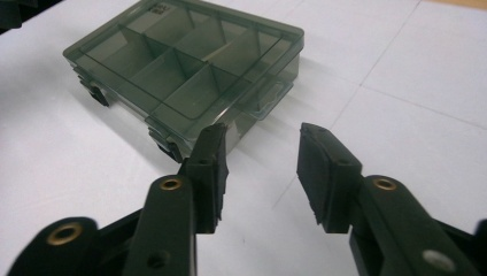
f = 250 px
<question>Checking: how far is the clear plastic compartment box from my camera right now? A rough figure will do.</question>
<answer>Around 0.24 metres</answer>
